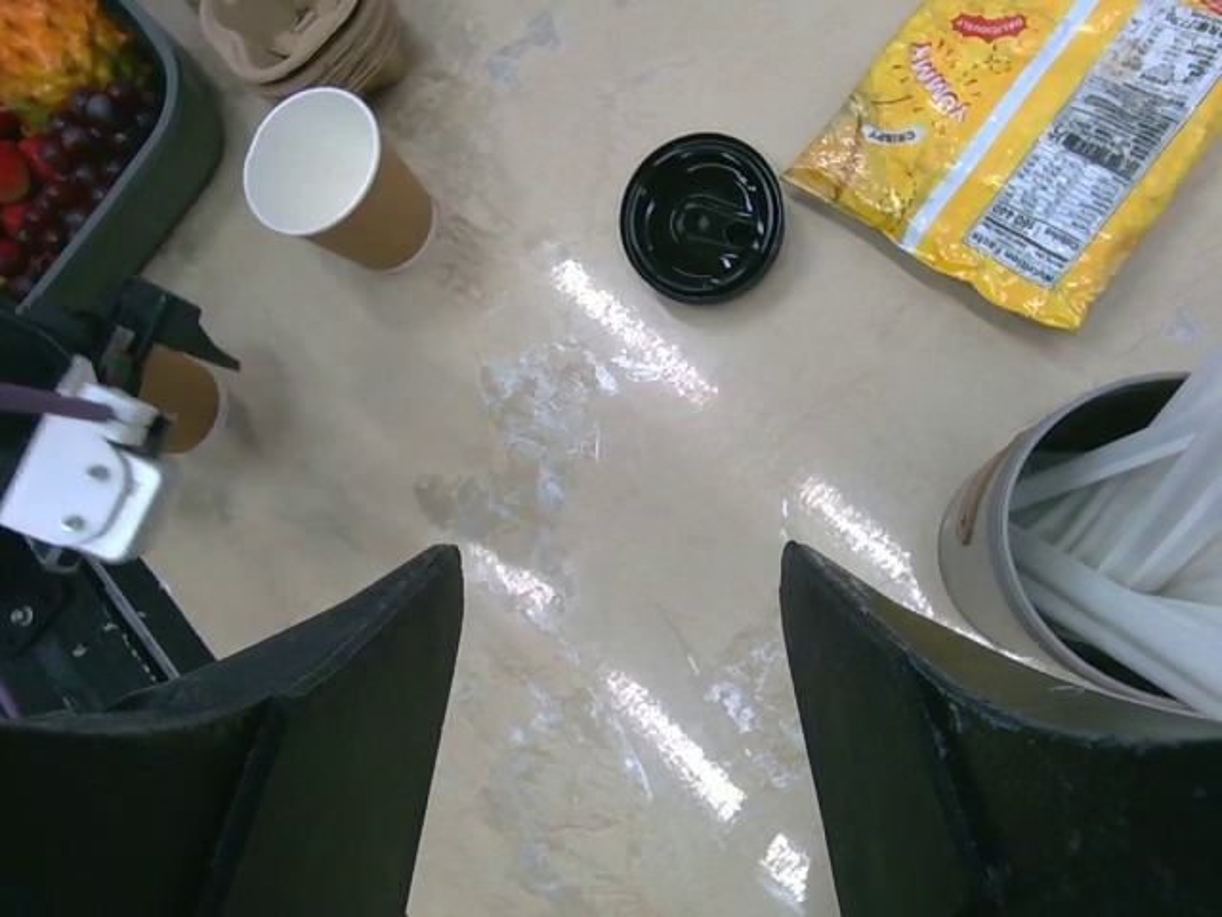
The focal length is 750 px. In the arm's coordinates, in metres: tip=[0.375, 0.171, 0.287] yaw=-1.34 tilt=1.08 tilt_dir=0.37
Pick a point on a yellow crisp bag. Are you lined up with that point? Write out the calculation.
Yellow crisp bag: pixel (1016, 138)
Where the gripper would land if lowered vertically: (751, 594)
Offset right in the picture ≈ 0.146 m
Offset up in the picture ≈ 0.227 m
Picture right, in the arm's axes = (cos(yaw), sin(yaw)) = (cos(-1.34), sin(-1.34)) = (0.229, -0.973)
Picture up, in the arm's axes = (-sin(yaw), cos(yaw)) = (0.973, 0.229)
Move = offset right * picture right + offset up * picture up = 0.146 * (0.229, -0.973) + 0.227 * (0.973, 0.229) = (0.254, -0.090) m
New position = tip + move = (0.375, 0.171) + (0.254, -0.090) = (0.629, 0.081) m
Distance to move = sqrt(0.254^2 + (-0.090)^2) = 0.269 m
Lined up (within 0.02 m)? 0.269 >= 0.02, so no
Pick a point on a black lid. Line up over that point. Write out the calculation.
Black lid: pixel (701, 218)
Where the gripper would land if lowered vertically: (751, 594)
Offset right in the picture ≈ -0.018 m
Offset up in the picture ≈ 0.210 m
Picture right, in the arm's axes = (cos(yaw), sin(yaw)) = (cos(-1.34), sin(-1.34)) = (0.229, -0.973)
Picture up, in the arm's axes = (-sin(yaw), cos(yaw)) = (0.973, 0.229)
Move = offset right * picture right + offset up * picture up = -0.018 * (0.229, -0.973) + 0.210 * (0.973, 0.229) = (0.200, 0.066) m
New position = tip + move = (0.375, 0.171) + (0.200, 0.066) = (0.575, 0.237) m
Distance to move = sqrt(0.200^2 + 0.066^2) = 0.211 m
Lined up to begin with (within 0.02 m)? 0.211 >= 0.02, so no
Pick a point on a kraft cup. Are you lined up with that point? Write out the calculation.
Kraft cup: pixel (325, 180)
Where the gripper would land if lowered vertically: (751, 594)
Offset right in the picture ≈ -0.225 m
Offset up in the picture ≈ 0.231 m
Picture right, in the arm's axes = (cos(yaw), sin(yaw)) = (cos(-1.34), sin(-1.34)) = (0.229, -0.973)
Picture up, in the arm's axes = (-sin(yaw), cos(yaw)) = (0.973, 0.229)
Move = offset right * picture right + offset up * picture up = -0.225 * (0.229, -0.973) + 0.231 * (0.973, 0.229) = (0.173, 0.272) m
New position = tip + move = (0.375, 0.171) + (0.173, 0.272) = (0.548, 0.443) m
Distance to move = sqrt(0.173^2 + 0.272^2) = 0.322 m
Lined up (within 0.02 m)? 0.322 >= 0.02, so no
